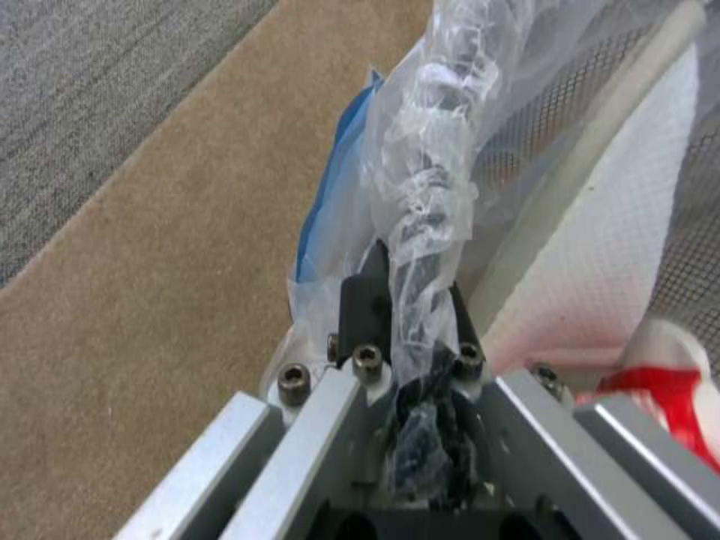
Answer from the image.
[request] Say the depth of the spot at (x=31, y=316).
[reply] The depth at the spot at (x=31, y=316) is 34.6 cm.
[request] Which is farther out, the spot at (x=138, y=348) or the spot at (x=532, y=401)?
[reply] In this photo, of the spot at (x=138, y=348) and the spot at (x=532, y=401), the more distant one is the spot at (x=138, y=348).
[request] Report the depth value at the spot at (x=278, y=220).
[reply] The spot at (x=278, y=220) has a depth from the camera of 43.9 cm.
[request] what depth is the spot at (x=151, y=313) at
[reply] The camera sees the spot at (x=151, y=313) at a depth of 37.2 cm.
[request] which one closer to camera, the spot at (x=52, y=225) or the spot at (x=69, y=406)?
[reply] Between the spot at (x=52, y=225) and the spot at (x=69, y=406), the one more in the foreground is the spot at (x=69, y=406).
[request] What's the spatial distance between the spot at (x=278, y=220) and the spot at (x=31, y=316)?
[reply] The spot at (x=278, y=220) and the spot at (x=31, y=316) sit about 25.1 cm from each other.
